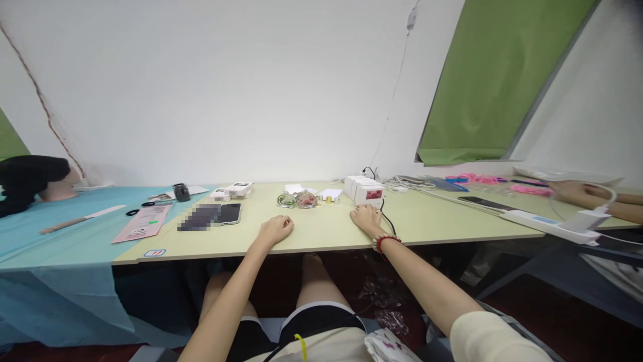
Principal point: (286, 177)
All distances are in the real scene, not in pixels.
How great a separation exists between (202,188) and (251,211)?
380 mm

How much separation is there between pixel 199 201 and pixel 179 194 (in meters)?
0.089

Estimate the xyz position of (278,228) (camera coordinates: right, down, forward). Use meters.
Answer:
(-0.019, 0.164, 0.384)

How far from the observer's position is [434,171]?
916 millimetres

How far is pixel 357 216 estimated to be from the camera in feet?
1.545

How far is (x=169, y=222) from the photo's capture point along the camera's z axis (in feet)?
1.487

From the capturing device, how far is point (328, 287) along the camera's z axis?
47.7 centimetres

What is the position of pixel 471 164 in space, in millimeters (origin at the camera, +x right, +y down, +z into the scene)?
(1141, -105, 966)

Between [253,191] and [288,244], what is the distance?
433 mm

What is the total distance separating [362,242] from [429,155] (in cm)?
96.4

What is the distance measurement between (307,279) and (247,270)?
0.348m

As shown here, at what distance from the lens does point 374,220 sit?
43.7 centimetres

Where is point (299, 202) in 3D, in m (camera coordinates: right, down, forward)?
(0.051, 0.115, 0.562)

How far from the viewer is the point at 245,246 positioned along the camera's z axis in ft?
1.260

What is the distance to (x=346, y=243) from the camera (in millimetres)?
381

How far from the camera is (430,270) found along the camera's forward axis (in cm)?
23.5

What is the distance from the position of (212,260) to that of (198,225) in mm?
252

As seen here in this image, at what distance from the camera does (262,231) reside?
15.32 inches
